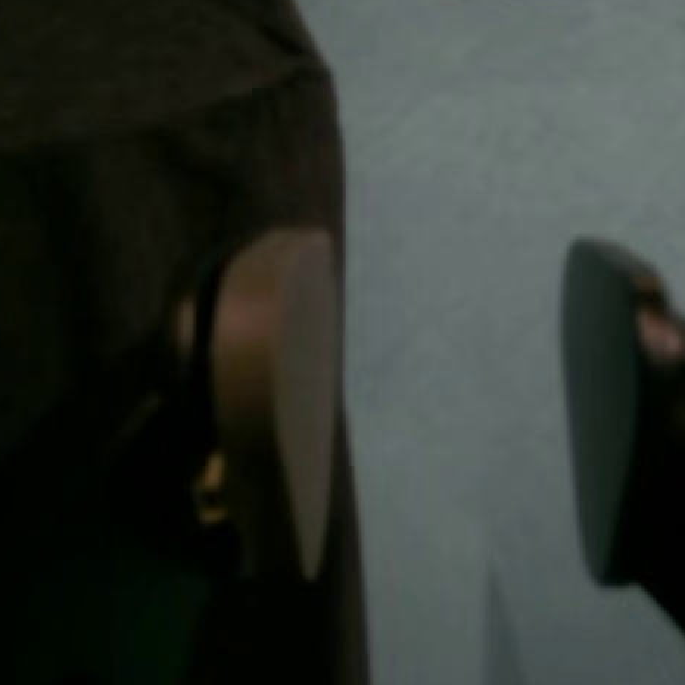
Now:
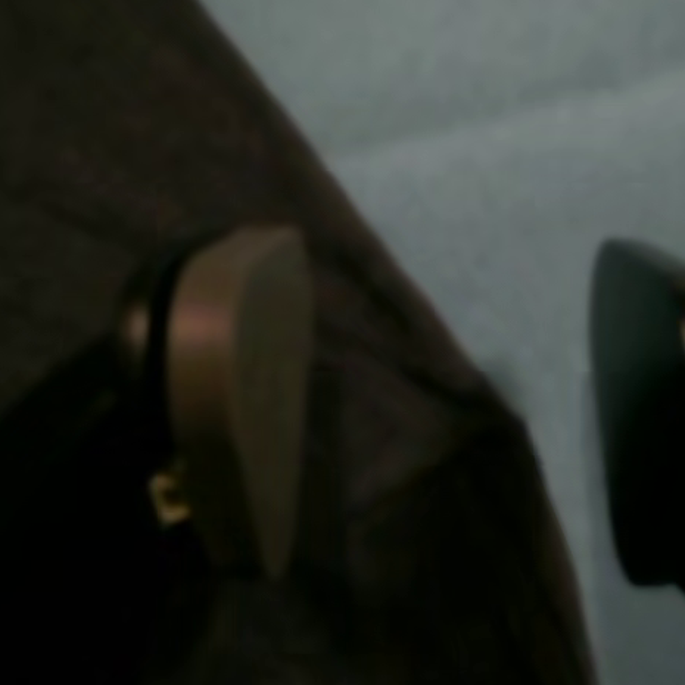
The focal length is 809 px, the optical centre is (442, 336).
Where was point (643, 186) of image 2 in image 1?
out of view
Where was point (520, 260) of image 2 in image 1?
out of view
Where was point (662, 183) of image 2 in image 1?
out of view
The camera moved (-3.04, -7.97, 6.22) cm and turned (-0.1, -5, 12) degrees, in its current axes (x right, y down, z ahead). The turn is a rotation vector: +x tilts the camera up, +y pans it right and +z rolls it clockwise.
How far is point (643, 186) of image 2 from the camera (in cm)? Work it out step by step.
In image 1: out of view, so can't triangulate
Depth by eye ~ 14.5 cm
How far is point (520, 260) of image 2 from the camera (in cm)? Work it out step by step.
In image 1: out of view, so can't triangulate
Depth by eye ~ 14.4 cm
